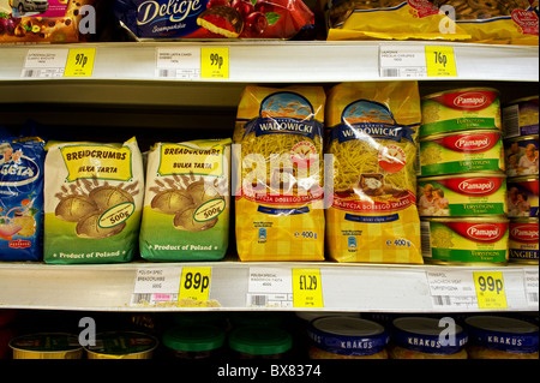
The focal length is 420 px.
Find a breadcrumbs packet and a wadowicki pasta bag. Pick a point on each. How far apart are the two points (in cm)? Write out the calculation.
Breadcrumbs packet: pixel (93, 202), depth ≈ 48.7 cm
Wadowicki pasta bag: pixel (375, 173), depth ≈ 50.1 cm
Offset in the image plane ≈ 33.5 cm
Depth offset = 50.1 − 48.7 = 1.4 cm
Total distance = √(offset in the image plane² + depth offset²) = √(33.5² + 1.4²) = 33.5 cm
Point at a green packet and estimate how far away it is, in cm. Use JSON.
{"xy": [186, 201], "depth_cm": 49.2}
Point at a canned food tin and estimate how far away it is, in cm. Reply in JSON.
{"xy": [461, 153], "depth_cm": 48.7}
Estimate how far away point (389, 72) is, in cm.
46.0
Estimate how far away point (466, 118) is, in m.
0.491
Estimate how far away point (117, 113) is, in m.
0.686
